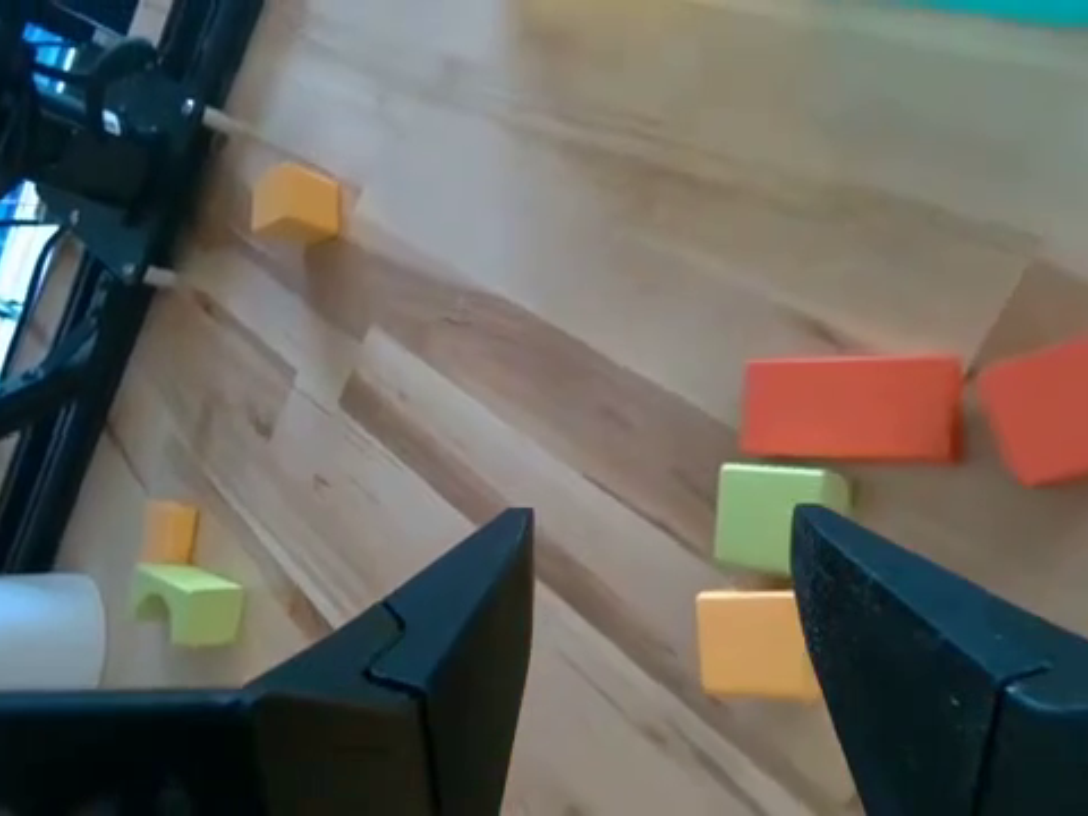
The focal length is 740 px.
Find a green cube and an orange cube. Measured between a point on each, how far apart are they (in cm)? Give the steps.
Green cube: pixel (774, 508), depth ≈ 20.7 cm
Orange cube: pixel (749, 642), depth ≈ 20.7 cm
Difference in the image plane ≈ 3.8 cm
Depth difference = 20.7 - 20.7 = 0.0 cm
Straight-line distance = √(difference in the image plane² + depth difference²) = √(3.8² + 0.0²) = 3.8 cm
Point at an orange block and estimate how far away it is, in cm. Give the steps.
Position in the image: (298, 205)
Edges: (252, 204), (345, 204)
Size in the image = 345 - 252 = 93 px
True size ≈ 4.6 cm
Depth = focal length × true size / size in the image = 740 × 4.6 / 93 = 36.6 cm
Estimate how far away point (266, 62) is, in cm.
45.5
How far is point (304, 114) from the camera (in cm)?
42.3
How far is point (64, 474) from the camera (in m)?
0.52
